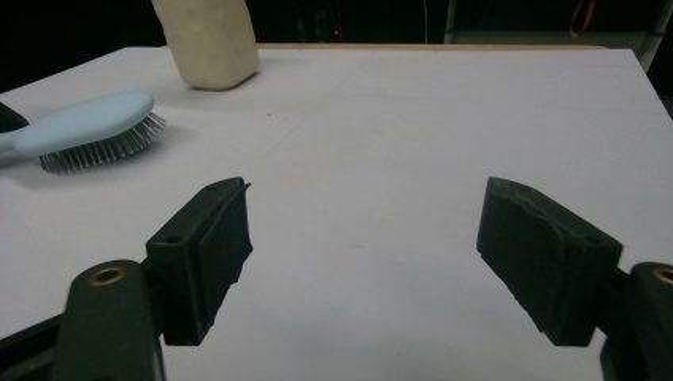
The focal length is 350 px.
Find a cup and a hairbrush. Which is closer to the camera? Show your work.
Cup: at (208, 40), depth ~ 36.9 cm
Hairbrush: at (86, 123), depth ~ 26.9 cm
Depths: 26.9 < 36.9
Closer to the camera: hairbrush
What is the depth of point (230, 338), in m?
0.153
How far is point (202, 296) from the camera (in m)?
0.072
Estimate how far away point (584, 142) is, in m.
0.244
